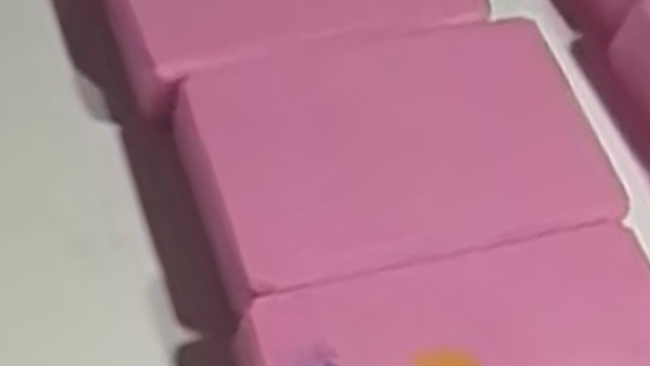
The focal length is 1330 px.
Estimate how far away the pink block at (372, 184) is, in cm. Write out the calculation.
Edge pixels: (196, 204), (582, 109)
True span: about 7.1 cm
Span in pixels = sqrt((582 - 196)^2 + (204 - 109)^2) = 398 px
Distance = focal length * true span / span in pixels = 1330 * 7.1 / 398 = 23.7 cm
